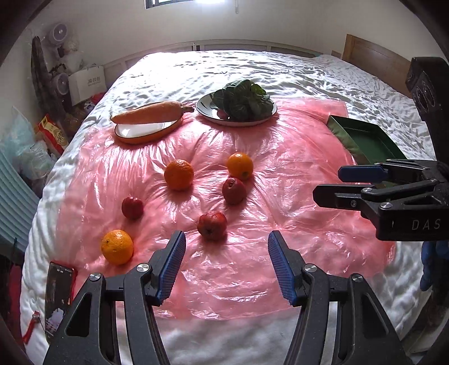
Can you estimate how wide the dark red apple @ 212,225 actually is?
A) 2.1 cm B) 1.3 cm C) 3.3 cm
C
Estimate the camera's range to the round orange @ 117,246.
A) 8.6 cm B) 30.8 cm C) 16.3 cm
C
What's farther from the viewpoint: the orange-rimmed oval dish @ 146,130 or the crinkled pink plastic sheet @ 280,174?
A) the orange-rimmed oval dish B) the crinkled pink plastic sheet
A
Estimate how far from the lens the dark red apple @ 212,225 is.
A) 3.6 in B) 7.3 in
B
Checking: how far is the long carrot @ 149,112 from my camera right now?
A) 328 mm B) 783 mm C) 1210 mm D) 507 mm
A
